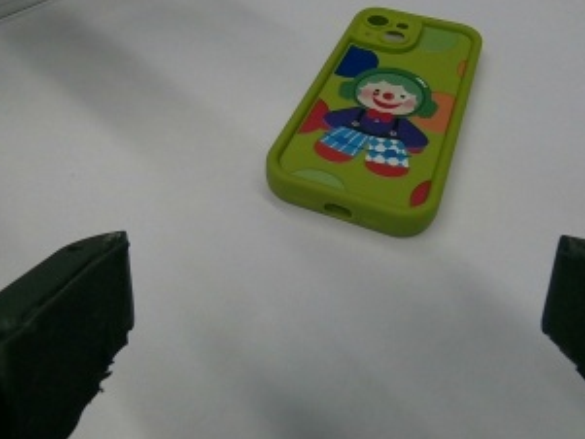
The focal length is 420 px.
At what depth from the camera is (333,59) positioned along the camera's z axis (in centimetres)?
22.6

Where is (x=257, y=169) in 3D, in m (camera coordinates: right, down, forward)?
(-0.016, -0.023, 0.197)

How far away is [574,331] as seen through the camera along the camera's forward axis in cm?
8.0

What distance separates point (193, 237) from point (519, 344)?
12.9cm

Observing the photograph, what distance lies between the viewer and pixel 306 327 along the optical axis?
0.499ft

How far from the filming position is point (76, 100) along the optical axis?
0.762 feet

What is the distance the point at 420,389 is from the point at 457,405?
0.012 m

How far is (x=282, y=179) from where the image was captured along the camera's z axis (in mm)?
178

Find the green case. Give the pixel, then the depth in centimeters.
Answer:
(374, 117), 20.0 centimeters

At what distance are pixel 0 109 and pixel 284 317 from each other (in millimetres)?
199

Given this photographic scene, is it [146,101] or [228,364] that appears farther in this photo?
[146,101]

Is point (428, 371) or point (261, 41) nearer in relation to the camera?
point (428, 371)

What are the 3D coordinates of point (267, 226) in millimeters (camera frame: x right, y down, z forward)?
(-11, 3, 178)

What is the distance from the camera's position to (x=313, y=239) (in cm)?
17.4

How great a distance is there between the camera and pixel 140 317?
0.514ft

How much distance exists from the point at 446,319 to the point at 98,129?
18.9 cm

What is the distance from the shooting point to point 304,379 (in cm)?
14.2

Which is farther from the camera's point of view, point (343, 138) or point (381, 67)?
point (381, 67)
